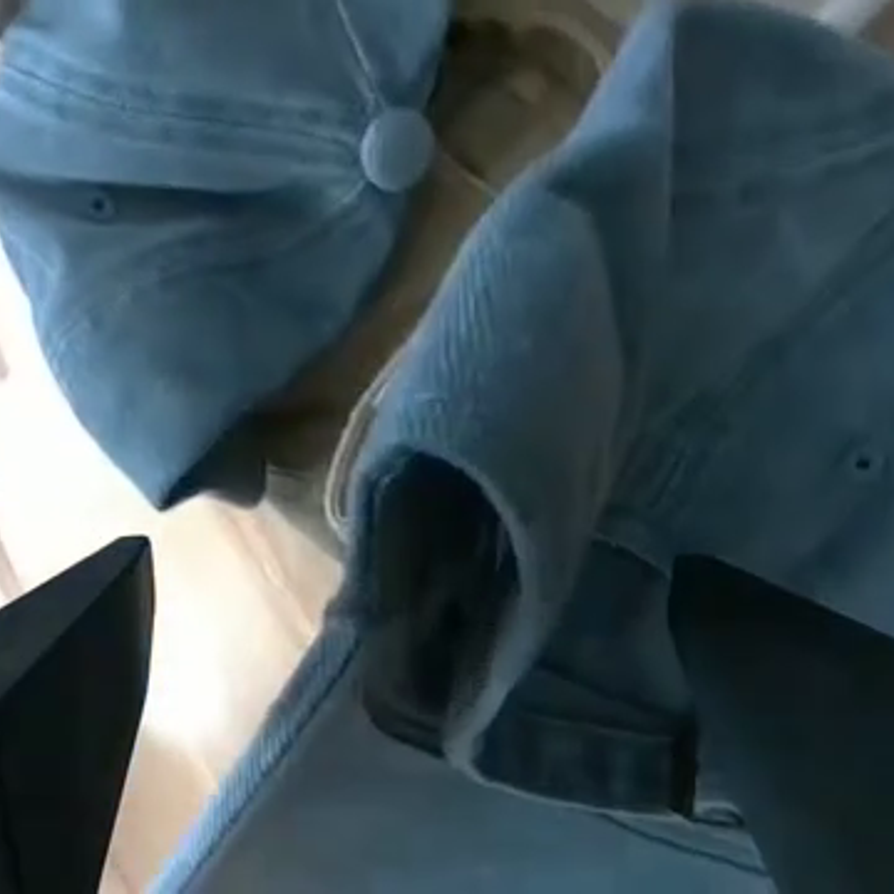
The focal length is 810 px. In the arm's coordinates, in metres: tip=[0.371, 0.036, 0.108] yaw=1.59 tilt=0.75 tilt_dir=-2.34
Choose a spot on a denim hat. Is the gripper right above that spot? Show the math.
Denim hat: at (204, 135)
Going straight down, the gripper lands at: (661, 589)
Offset right in the image ≈ -0.083 m
Offset up in the image ≈ 0.110 m
Image right, in the arm's axes = (cos(yaw), sin(yaw)) = (cos(1.59), sin(1.59)) = (-0.019, 1.000)
Image up, in the arm's axes = (-sin(yaw), cos(yaw)) = (-1.000, -0.019)
Move = offset right × image right + offset up × image up = -0.083 × (-0.019, 1.000) + 0.110 × (-1.000, -0.019) = (-0.108, -0.085) m
Goal = tip + move = (0.371, 0.036) + (-0.108, -0.085) = (0.263, -0.049) m
Length of the move = √((-0.108)² + (-0.085)²) = 0.137 m
Lined up (within 0.02 m)? 0.137 ≥ 0.02, so no
